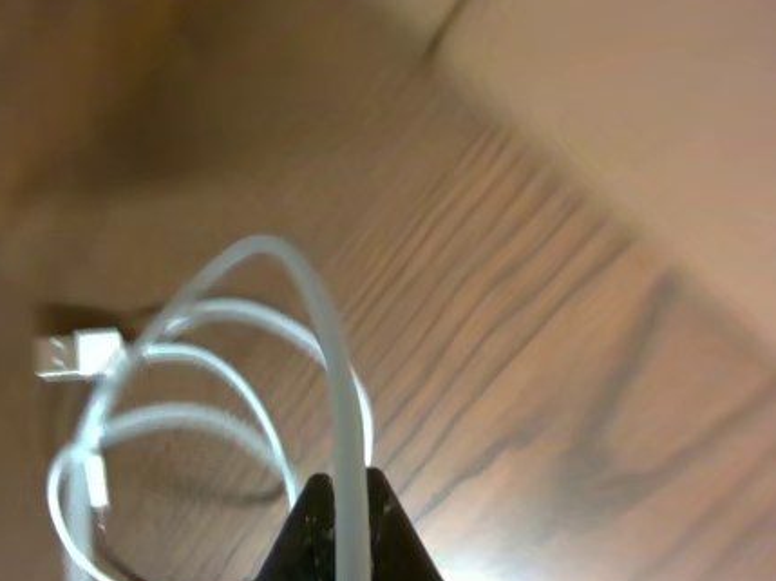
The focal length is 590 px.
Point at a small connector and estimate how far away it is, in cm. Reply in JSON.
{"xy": [75, 355], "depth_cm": 20.4}
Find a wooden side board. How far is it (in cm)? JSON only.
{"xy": [653, 502], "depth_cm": 22.8}
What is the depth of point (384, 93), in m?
0.21
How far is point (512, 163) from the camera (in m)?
0.22
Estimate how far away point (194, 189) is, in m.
0.21
